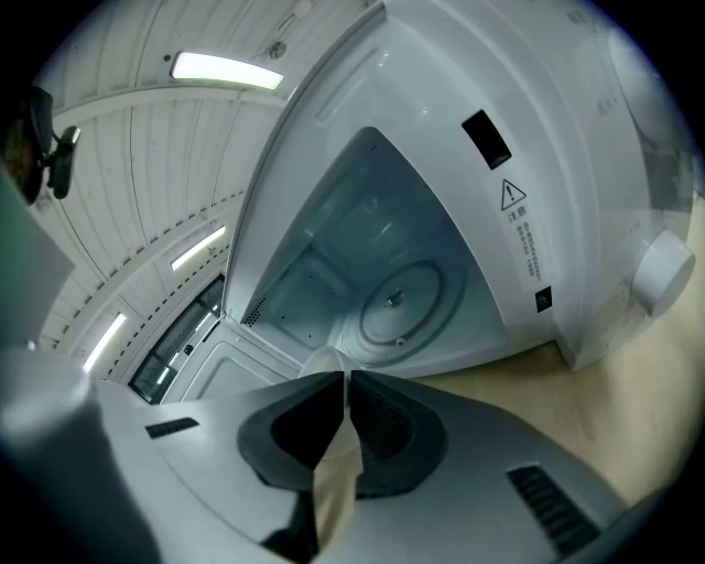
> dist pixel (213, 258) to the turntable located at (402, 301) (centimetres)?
That's roughly 501.5 cm.
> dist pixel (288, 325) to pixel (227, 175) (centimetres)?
That's roughly 325.1 cm.
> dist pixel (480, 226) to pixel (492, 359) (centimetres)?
That's roughly 13.7 cm.
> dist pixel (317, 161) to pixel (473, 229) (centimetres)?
That's roughly 8.4 cm.
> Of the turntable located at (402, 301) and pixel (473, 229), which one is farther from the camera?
I'd go with the turntable located at (402, 301).
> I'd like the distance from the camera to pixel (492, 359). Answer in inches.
About 5.0 in from the camera.
